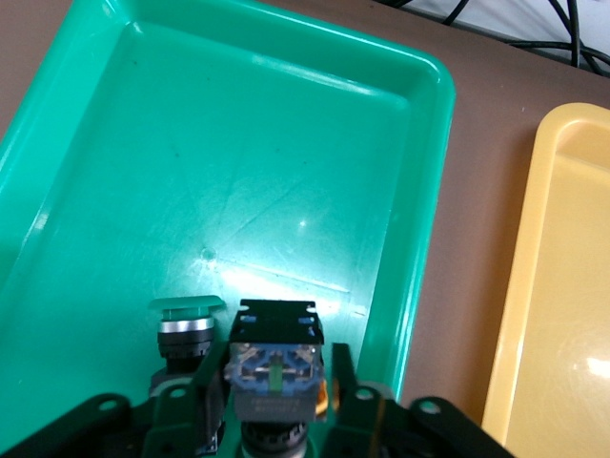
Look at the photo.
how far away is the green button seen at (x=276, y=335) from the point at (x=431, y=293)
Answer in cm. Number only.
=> 13.4
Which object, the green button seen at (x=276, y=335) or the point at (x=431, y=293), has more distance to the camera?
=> point at (x=431, y=293)
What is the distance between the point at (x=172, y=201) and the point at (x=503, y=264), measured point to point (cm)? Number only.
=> 22.1
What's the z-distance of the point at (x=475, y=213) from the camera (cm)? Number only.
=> 25.3
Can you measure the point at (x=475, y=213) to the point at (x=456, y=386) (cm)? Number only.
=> 11.4
